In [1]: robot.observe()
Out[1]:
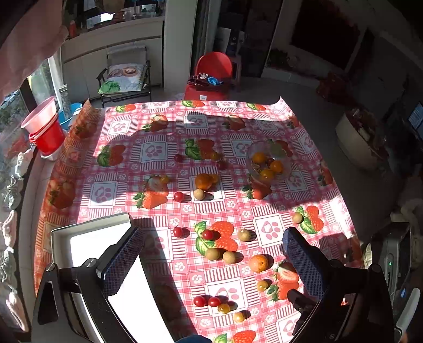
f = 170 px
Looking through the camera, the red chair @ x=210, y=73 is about 1266 millimeters away.
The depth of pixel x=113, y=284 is 60 millimeters.
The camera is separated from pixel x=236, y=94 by 1648 millimeters.
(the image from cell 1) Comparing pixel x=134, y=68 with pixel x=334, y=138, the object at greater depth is pixel x=334, y=138.
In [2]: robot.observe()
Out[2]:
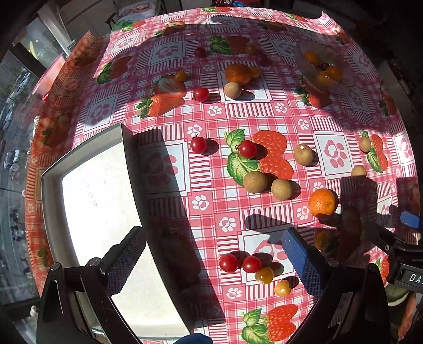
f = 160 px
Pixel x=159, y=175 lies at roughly 198 millimeters from the camera.
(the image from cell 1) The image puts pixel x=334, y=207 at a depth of 377 millimeters.
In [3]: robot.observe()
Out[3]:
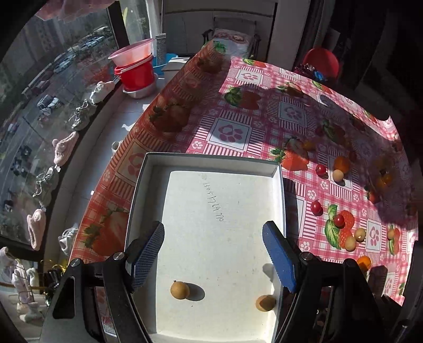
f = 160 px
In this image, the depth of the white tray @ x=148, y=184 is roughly 242 millimeters.
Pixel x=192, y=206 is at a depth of 237 millimeters.
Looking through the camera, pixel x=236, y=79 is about 385 millimeters away.
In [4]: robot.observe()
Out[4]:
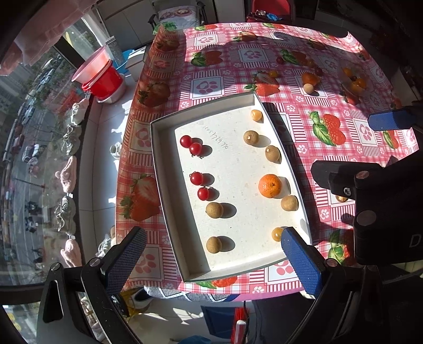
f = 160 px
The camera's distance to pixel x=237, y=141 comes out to 283 millimeters.
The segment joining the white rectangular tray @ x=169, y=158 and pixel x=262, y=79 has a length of 271 millimeters.
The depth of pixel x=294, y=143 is 271 millimeters.
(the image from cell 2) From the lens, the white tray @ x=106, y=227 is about 186 millimeters away.
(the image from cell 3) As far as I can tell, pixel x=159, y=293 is 183 millimeters from the camera.
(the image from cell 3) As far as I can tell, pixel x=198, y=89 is 355 millimeters from the camera.
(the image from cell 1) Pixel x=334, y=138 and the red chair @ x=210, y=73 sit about 1515 millimeters from each other.
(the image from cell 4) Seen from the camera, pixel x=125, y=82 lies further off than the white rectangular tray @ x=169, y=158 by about 827 millimeters.
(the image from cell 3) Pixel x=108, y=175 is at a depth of 210 millimeters.
